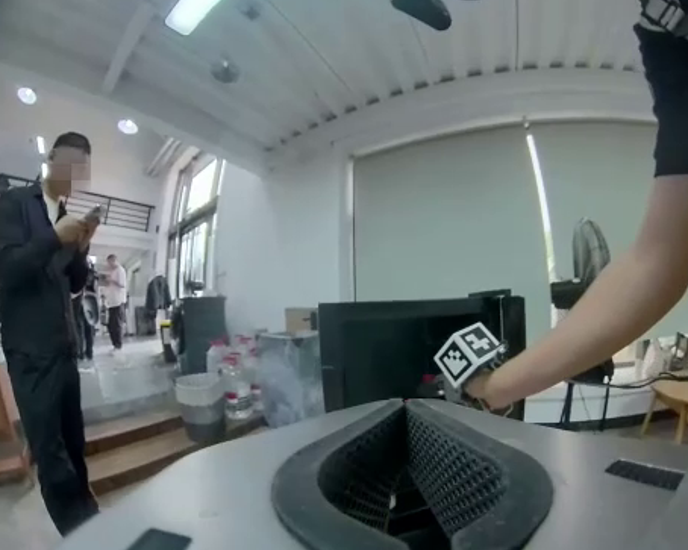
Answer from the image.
Input: Find the distance between pixel (487, 237) and the camera. Round it. Write numbers in words.
Output: Five feet
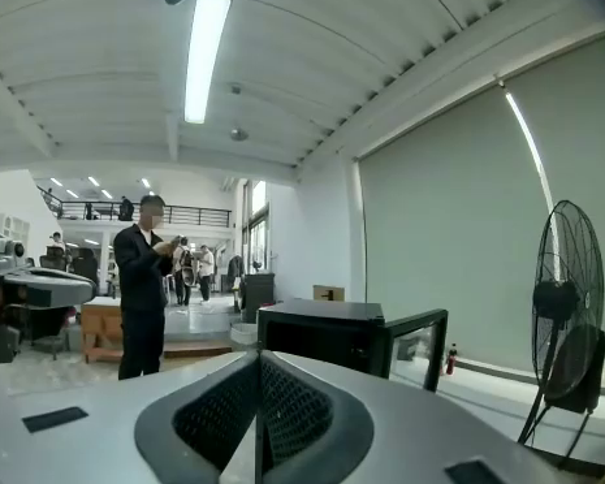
Input: Find the distance between pixel (361, 258) and the camera. Round it. Write numbers in words.
Output: Eight feet
